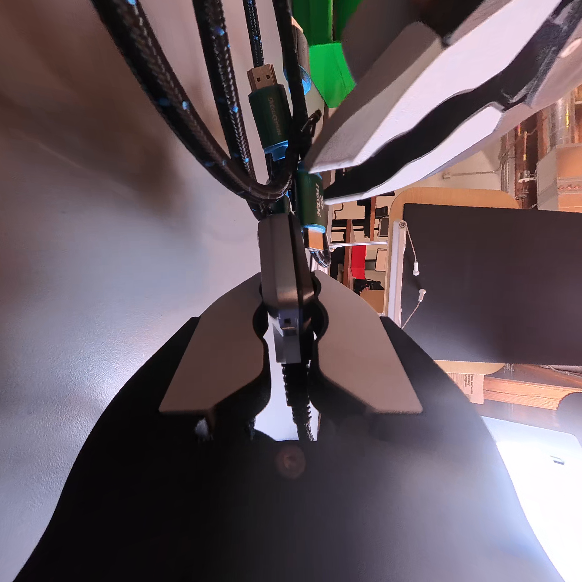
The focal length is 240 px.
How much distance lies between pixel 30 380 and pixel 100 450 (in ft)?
0.180

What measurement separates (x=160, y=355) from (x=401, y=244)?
1.435ft

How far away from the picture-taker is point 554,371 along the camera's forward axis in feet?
9.085

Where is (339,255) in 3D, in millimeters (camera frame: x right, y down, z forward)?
(370, -273, 1855)

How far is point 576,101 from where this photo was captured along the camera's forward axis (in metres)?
3.037

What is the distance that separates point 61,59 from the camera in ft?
0.286

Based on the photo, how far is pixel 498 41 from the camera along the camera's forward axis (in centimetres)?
8.0

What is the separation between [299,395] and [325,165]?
10.2 cm

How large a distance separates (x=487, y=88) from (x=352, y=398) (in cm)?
14.7

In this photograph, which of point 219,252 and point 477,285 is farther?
point 477,285

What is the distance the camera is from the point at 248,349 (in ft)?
0.263

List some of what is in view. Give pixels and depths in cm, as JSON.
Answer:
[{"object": "black panel", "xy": [488, 283], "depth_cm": 44.9}]

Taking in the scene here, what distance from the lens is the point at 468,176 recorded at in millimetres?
4275

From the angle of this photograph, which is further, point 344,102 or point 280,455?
point 344,102

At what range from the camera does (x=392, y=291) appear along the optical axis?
44.1 centimetres

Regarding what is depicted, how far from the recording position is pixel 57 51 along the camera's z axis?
0.086m

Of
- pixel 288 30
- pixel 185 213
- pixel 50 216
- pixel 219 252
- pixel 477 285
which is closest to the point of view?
pixel 50 216

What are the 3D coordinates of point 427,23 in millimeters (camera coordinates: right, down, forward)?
(42, -82, 75)
